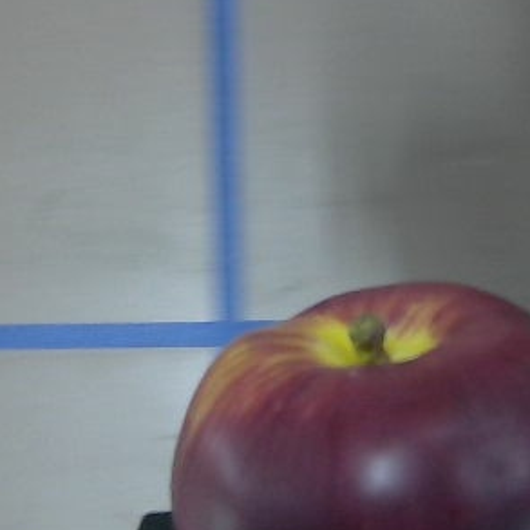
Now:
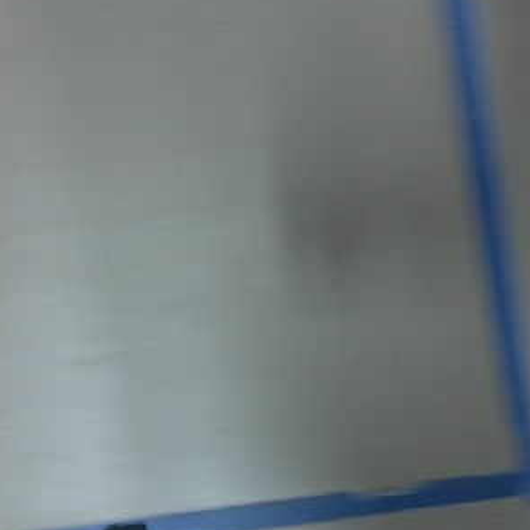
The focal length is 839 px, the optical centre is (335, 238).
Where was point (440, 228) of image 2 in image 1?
out of view
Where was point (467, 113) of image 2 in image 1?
out of view
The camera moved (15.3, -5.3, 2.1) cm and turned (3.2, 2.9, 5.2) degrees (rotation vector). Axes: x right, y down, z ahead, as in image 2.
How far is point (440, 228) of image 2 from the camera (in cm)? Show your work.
Same point in image 1: out of view, so can't triangulate
Depth by eye ≈ 28.7 cm
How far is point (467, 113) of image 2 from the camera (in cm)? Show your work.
Same point in image 1: out of view, so can't triangulate
Depth by eye ≈ 28.3 cm
